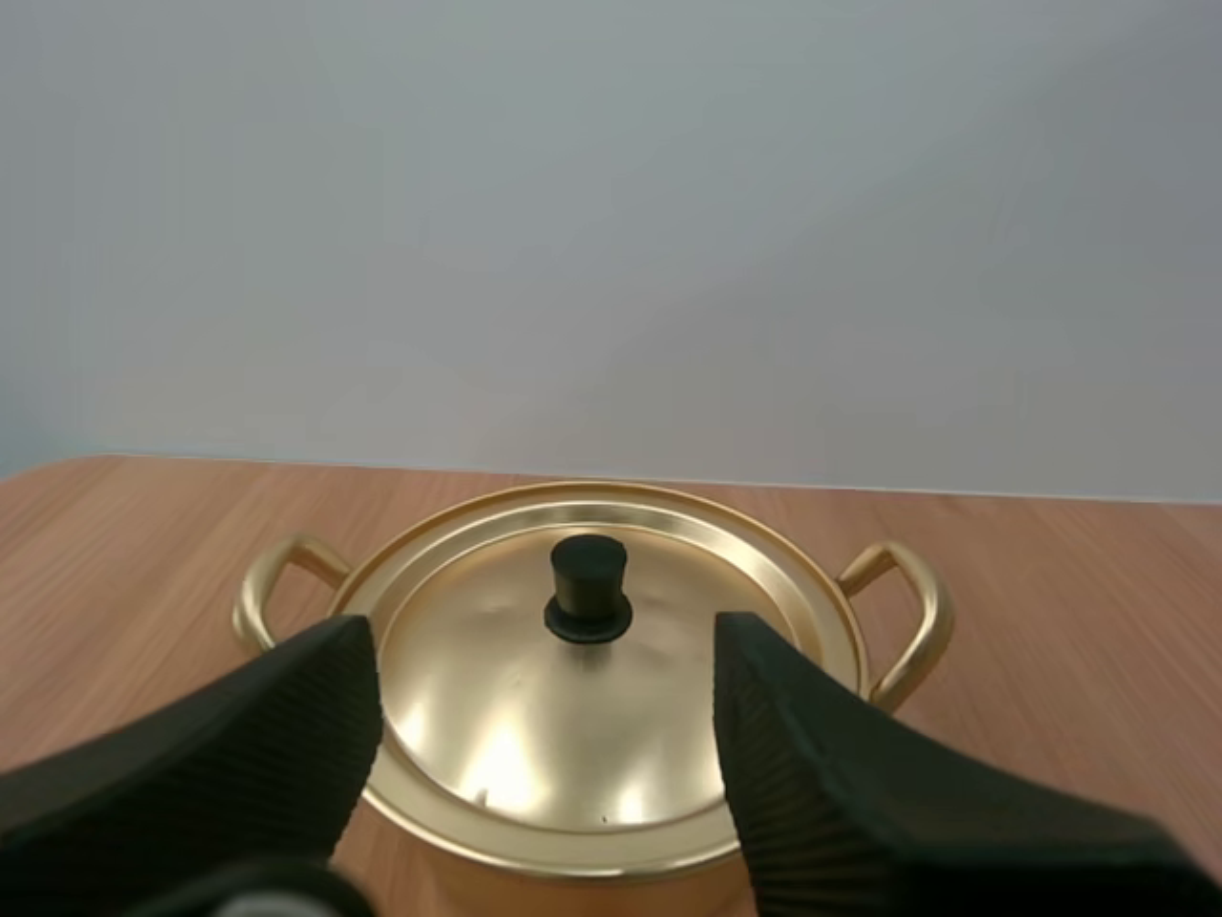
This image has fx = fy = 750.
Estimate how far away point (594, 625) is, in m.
0.22
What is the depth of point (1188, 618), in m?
0.36
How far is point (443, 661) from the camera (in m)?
0.22
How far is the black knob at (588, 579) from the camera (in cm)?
21.7
